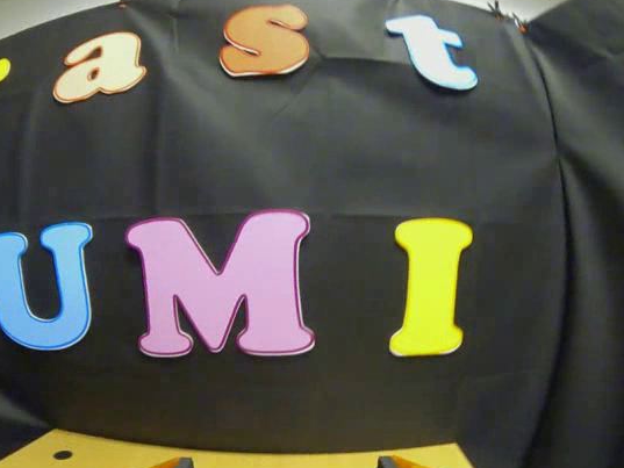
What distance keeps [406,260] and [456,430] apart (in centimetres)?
47.0

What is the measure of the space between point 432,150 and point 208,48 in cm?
51.5

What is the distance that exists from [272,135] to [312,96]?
0.398 ft

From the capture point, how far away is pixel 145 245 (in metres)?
0.66

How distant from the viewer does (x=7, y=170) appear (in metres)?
0.64

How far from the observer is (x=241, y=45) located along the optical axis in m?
0.69

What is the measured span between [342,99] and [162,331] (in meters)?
0.63

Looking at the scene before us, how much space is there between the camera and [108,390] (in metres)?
0.66

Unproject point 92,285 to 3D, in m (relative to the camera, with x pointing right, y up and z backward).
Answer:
(-0.445, -0.103, -0.655)

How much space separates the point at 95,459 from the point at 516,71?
144.2cm

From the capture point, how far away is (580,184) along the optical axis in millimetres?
694

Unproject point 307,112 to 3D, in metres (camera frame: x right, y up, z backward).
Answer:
(-0.004, 0.271, -0.690)

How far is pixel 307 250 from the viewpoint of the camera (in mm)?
681

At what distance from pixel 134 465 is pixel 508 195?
1.06 meters

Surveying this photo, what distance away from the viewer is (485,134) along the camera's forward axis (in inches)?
28.30

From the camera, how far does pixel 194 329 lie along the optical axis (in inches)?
26.29

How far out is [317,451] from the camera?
2.251 feet

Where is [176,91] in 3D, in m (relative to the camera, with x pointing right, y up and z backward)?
(-0.257, 0.336, -0.662)
